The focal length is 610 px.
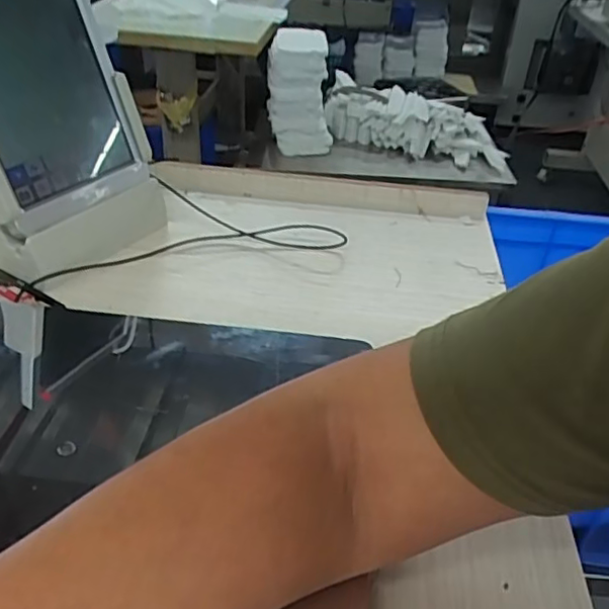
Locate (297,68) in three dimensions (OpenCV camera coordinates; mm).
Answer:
(-16, -580, 1507)

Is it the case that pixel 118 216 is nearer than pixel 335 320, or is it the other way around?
pixel 335 320

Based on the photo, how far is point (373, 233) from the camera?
1.983 ft

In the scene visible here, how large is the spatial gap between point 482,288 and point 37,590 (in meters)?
0.416

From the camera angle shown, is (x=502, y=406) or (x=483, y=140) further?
(x=483, y=140)

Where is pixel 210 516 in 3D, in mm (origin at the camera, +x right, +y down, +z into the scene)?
(-37, 83, 240)

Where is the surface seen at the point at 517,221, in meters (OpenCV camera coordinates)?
(0.257, -0.101, 0.740)

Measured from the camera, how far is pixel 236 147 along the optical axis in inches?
111.79

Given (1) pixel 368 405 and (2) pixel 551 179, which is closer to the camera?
(1) pixel 368 405

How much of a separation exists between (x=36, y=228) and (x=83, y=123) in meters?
0.106

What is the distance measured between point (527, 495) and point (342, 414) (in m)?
0.081

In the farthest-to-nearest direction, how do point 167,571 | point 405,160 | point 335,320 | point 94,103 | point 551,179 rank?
point 551,179
point 405,160
point 94,103
point 335,320
point 167,571

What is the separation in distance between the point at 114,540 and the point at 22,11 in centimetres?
43.2

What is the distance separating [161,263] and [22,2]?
0.229 metres

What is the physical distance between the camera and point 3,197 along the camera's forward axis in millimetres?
465

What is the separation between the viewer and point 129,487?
0.820ft

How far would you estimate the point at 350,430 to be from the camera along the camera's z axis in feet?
0.871

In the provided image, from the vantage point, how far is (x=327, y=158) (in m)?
1.617

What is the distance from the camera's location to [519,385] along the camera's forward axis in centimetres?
22.8

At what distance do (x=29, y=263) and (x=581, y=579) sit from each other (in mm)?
437

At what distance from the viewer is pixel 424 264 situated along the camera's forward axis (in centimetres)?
55.8

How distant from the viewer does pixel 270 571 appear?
244mm

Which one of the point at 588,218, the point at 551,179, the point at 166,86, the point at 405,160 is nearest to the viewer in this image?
the point at 588,218
